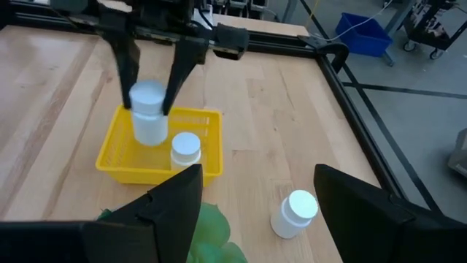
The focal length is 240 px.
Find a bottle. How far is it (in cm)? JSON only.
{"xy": [295, 212], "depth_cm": 27.2}
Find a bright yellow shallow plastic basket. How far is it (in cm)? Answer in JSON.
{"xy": [135, 163], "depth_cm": 35.0}
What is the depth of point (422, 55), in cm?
277.2
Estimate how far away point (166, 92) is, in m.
0.241
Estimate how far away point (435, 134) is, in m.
1.858
